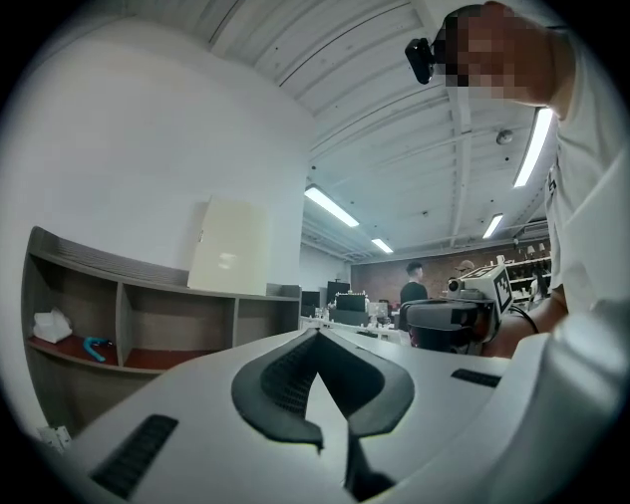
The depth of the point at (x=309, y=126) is 4 feet.
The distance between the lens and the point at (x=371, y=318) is 8 feet.
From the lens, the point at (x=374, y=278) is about 17 feet away.
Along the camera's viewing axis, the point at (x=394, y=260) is 16 feet out.
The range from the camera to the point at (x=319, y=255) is 16 feet.
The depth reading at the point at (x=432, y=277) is 14 feet.
